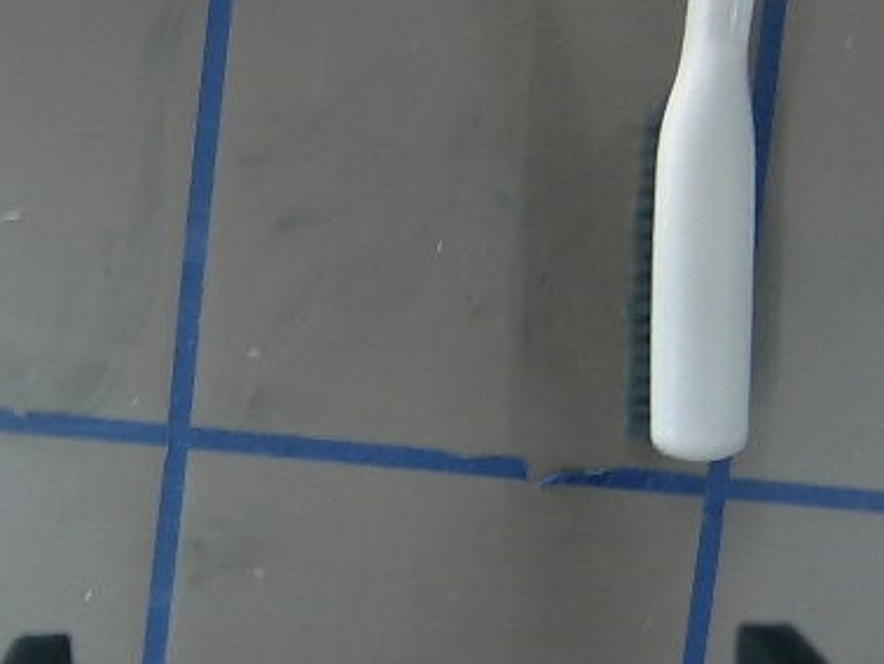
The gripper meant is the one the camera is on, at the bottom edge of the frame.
TCP line-up move for the brush handle near (705,153) - 5.2 inches to the right, 2.9 inches up.
the brush handle near (705,153) ahead of fingertips along the gripper's axis - 10.4 inches.
